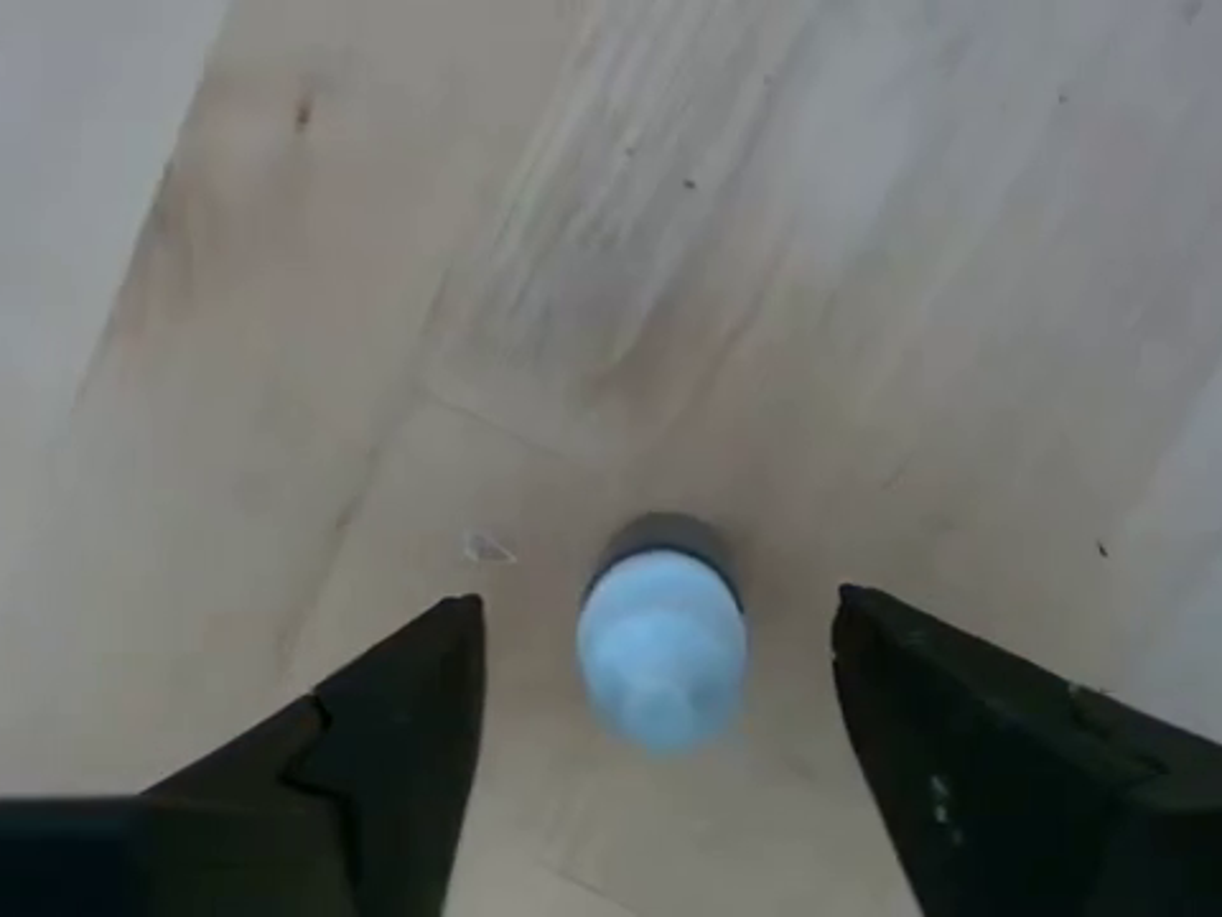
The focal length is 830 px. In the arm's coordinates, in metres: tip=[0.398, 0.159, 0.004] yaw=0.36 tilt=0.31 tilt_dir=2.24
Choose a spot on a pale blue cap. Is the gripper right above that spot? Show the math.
Pale blue cap: at (663, 668)
Spot straight below the gripper: (653, 611)
Offset right in the picture ≈ 0.002 m
Offset up in the picture ≈ -0.002 m
Picture right, in the arm's axes = (cos(yaw), sin(yaw)) = (cos(0.36), sin(0.36)) = (0.936, 0.352)
Picture up, in the arm's axes = (-sin(yaw), cos(yaw)) = (-0.352, 0.936)
Move = offset right · picture right + offset up · picture up = 0.002 · (0.936, 0.352) + (-0.002) · (-0.352, 0.936) = (0.003, -0.001) m
New position = tip + move = (0.398, 0.159) + (0.003, -0.001) = (0.401, 0.158) m
Length of the move = √(0.003² + (-0.001)²) = 0.003 m
Lined up (within 0.02 m)? 0.003 < 0.02, so yes
